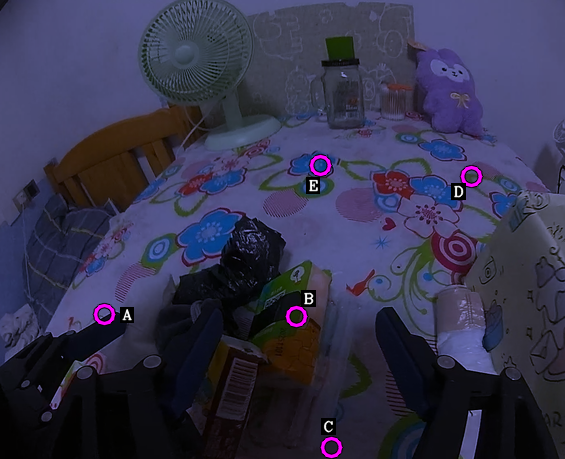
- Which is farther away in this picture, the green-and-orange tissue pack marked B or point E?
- point E
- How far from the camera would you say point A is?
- ~8 inches
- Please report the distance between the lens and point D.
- ~11 inches
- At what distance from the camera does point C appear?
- ~4 inches
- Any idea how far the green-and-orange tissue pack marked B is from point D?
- ~12 inches
